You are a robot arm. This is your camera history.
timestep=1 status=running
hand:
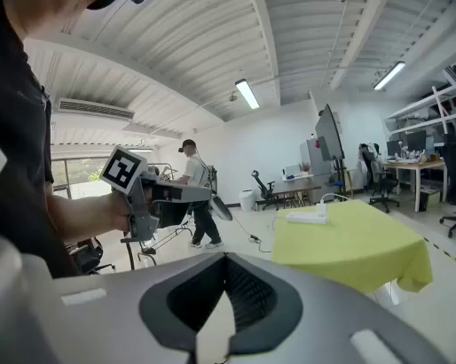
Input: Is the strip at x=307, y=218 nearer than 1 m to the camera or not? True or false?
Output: True.
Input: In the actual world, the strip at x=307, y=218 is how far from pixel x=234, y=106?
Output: It comes to 3.61 m.
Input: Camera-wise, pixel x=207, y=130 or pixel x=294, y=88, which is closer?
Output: Pixel x=294, y=88 is closer.
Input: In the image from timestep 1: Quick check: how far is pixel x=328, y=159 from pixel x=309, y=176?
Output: About 0.50 m, straight-line.
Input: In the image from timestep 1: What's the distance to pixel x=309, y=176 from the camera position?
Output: Close to 2.34 m.
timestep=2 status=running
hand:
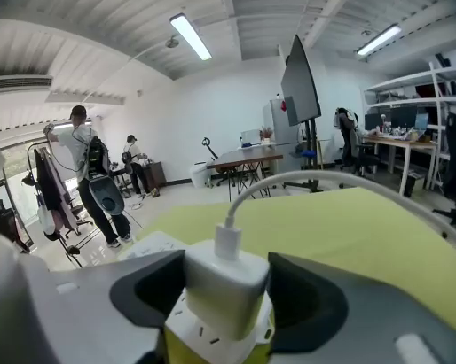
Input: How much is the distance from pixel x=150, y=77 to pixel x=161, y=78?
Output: 0.32 m or so.
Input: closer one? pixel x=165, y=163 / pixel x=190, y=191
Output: Closer: pixel x=190, y=191
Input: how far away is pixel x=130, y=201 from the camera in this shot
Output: 3.08 m from the camera.
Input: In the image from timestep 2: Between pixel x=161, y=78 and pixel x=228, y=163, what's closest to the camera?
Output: Pixel x=228, y=163 is the nearer one.
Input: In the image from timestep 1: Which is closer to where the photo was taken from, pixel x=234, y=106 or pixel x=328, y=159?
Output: Pixel x=328, y=159 is closest.
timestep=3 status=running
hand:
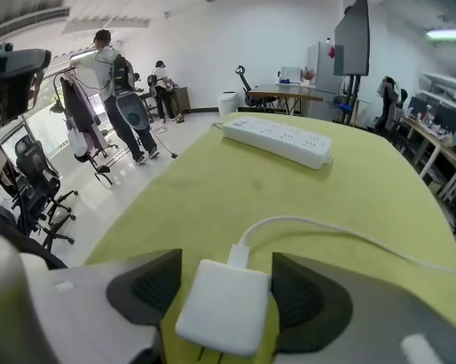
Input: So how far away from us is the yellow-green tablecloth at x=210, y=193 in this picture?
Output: 0.18 m, roughly.
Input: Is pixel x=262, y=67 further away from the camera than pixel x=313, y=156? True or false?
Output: True.
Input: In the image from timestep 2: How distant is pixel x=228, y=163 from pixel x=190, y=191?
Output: Best guess: 2.15 m.
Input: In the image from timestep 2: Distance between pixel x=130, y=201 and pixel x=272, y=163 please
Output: I'd say 3.67 m.
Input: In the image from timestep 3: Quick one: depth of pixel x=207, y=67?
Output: 2.66 m from the camera.
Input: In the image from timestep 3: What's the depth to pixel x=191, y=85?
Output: Roughly 3.09 m from the viewpoint.
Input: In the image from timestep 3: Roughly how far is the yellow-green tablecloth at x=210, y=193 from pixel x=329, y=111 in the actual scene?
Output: Around 2.96 m.
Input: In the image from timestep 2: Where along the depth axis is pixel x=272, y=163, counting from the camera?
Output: 2.78 m from the camera.
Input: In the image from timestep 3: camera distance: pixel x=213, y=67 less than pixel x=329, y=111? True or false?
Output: False.
